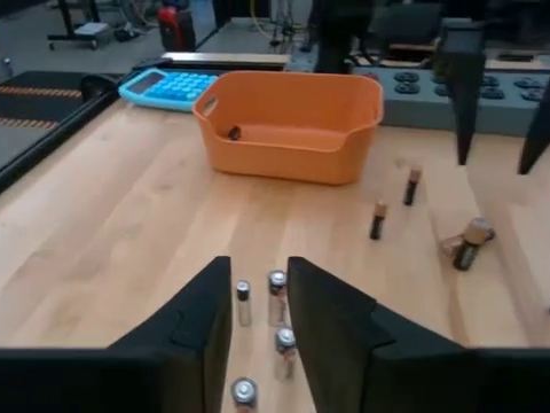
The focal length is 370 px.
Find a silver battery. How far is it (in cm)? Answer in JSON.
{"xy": [277, 277], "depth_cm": 26.5}
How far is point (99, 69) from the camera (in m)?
3.318
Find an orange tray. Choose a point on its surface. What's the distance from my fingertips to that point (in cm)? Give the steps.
Where the fingertips would meet: at (265, 275), depth: about 11.0 cm
Orange tray: at (305, 116), depth: about 50.2 cm
Ahead = object depth - fingertip depth = 50.2 - 11.0 = 39.2 cm
Right of the fingertips: about 9.0 cm
Down from the fingertips: about -14.6 cm
Straight-line distance = sqrt(ahead^2 + right^2 + down^2) = sqrt(39.2^2 + 9.0^2 + (-14.6)^2) = 42.8 cm
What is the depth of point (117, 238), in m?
0.380
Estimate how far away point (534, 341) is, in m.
0.264
